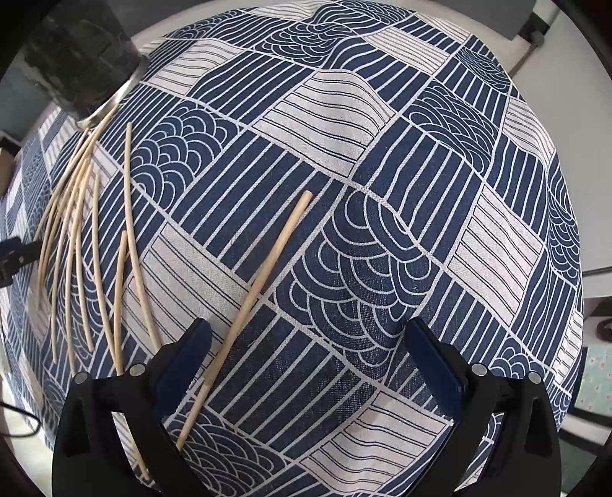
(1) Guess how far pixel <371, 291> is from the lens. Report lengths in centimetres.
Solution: 11.3
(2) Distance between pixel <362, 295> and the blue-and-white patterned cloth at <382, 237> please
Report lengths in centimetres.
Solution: 3.2
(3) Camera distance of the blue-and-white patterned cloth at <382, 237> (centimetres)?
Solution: 11.7
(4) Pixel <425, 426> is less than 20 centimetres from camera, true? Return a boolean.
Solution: True
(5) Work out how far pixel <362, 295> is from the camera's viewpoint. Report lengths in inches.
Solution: 4.5
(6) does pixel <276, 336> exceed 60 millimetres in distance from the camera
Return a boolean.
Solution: True
